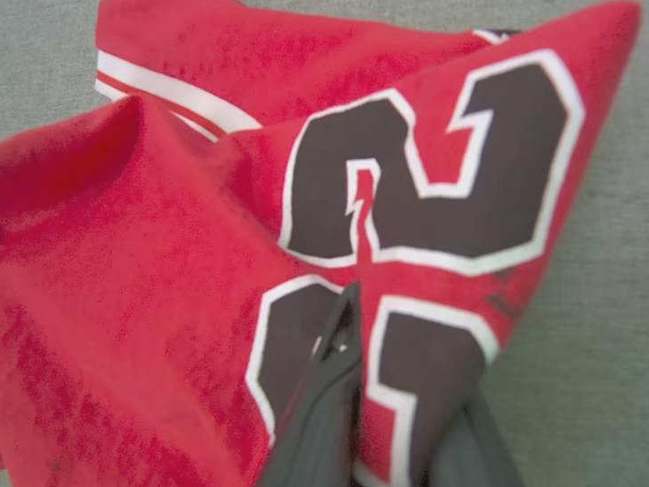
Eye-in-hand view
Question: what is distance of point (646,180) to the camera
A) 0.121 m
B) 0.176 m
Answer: A)

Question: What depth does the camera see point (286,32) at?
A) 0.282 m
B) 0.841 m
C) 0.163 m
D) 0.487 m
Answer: C)

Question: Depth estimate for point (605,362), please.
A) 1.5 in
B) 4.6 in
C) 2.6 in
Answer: B)

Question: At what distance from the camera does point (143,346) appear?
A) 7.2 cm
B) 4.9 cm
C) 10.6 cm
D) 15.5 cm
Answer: D)

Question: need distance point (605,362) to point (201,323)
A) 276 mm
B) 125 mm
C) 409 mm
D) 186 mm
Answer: B)

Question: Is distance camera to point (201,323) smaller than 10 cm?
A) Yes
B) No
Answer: B)

